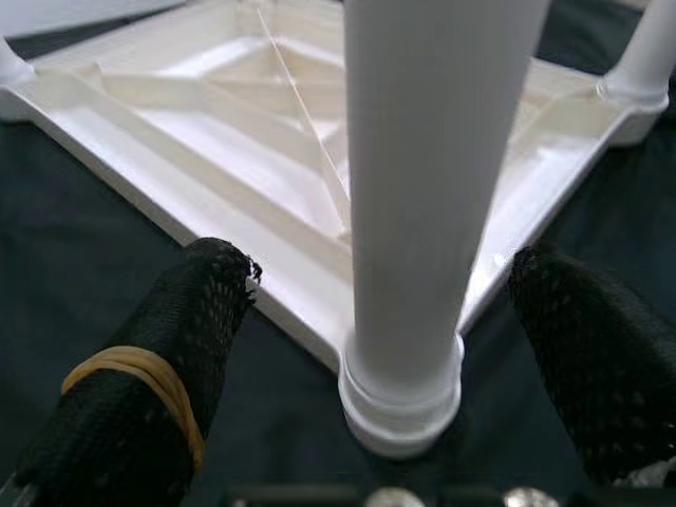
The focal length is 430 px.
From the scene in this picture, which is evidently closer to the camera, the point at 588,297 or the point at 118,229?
the point at 588,297

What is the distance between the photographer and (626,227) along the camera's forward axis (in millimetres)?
264

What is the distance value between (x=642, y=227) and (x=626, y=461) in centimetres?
25.0

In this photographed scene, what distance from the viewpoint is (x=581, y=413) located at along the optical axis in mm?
72

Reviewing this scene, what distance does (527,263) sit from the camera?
9.3 centimetres

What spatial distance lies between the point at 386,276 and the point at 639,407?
0.058m

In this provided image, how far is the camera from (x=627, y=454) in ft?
0.206

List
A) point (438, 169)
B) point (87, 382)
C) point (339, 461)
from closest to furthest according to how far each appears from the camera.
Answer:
point (87, 382) → point (438, 169) → point (339, 461)

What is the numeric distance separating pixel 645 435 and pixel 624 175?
0.946 ft

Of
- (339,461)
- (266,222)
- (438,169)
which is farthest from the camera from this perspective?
(266,222)

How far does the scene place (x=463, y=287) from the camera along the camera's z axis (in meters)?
0.117

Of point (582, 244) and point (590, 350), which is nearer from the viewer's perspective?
point (590, 350)

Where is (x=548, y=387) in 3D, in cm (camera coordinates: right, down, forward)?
(4.1, 2.7, 8.5)

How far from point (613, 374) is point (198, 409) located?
0.063 metres

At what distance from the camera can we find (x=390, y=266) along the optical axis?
10.5 cm

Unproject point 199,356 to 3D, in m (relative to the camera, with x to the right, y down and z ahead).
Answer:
(-0.021, 0.017, 0.067)

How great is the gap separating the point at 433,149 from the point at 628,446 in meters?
0.056

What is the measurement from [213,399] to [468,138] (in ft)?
0.213

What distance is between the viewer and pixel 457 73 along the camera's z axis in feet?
0.237

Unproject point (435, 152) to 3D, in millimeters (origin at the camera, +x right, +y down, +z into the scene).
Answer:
(18, -18, 83)

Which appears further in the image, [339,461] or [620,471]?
[339,461]

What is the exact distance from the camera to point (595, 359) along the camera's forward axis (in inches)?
2.75

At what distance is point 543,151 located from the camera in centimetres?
30.9
